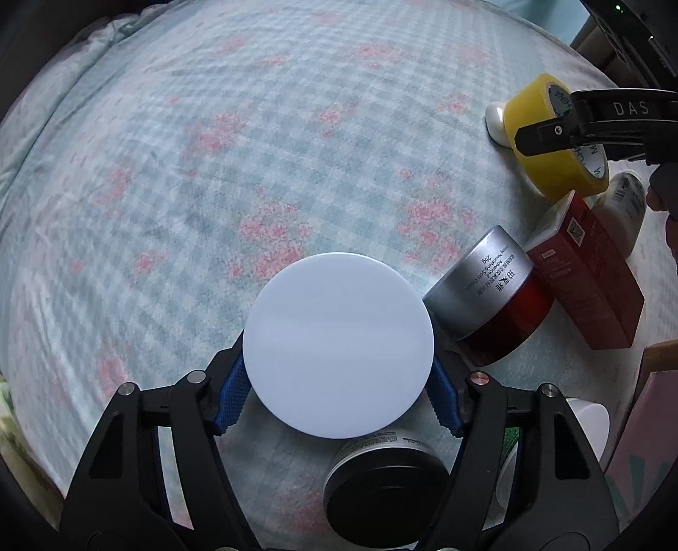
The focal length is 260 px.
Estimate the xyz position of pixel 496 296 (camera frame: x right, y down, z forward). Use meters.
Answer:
(0.058, 0.013, 0.083)

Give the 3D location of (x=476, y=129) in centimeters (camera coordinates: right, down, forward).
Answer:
(10.1, -9.5, 15.5)

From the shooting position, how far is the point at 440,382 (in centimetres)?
8.0

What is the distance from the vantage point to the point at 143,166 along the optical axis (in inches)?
6.19

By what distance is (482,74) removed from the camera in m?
0.174

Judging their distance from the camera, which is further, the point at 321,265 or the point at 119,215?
the point at 119,215

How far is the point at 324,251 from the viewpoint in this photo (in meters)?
0.134

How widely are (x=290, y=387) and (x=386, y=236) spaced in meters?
0.089

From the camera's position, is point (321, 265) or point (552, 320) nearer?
point (321, 265)

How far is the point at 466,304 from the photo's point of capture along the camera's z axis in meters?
0.089

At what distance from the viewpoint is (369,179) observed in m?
0.145

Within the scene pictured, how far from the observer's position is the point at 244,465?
0.334 feet

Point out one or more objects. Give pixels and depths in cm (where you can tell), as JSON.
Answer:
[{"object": "cardboard box", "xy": [657, 360]}, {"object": "red box", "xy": [593, 288]}, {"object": "checked bedsheet", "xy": [254, 170], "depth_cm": 14.9}, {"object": "white bottle", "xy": [623, 204]}, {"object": "tape roll", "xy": [547, 170], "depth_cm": 11.7}, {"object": "white-lidded green jar", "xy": [589, 424]}]

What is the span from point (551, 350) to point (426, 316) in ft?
0.361

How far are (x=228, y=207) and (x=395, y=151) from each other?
10.7 cm

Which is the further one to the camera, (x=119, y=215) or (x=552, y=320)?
(x=119, y=215)

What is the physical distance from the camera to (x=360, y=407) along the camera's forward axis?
7.8 cm

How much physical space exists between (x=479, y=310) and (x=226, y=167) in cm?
16.1
